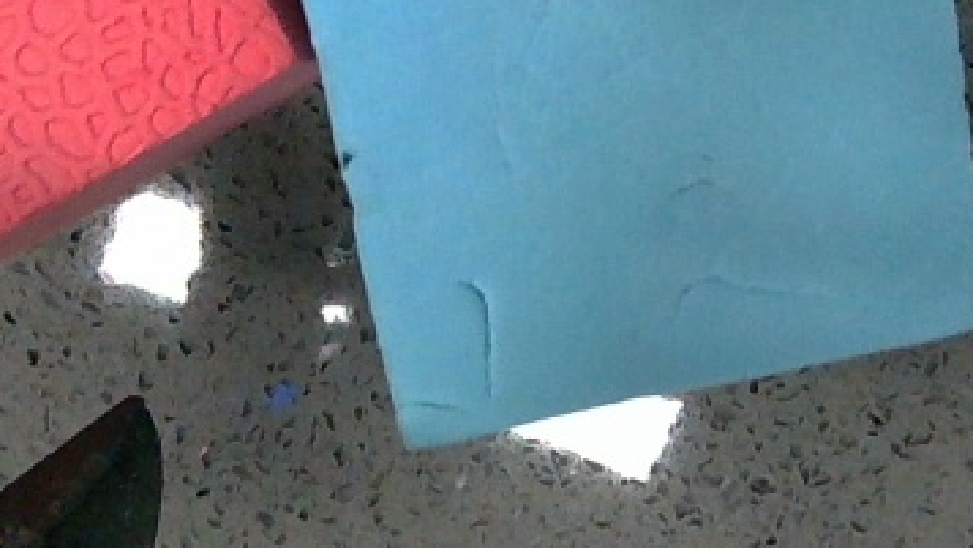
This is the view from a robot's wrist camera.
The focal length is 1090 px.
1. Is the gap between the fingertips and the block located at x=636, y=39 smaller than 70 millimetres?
Yes
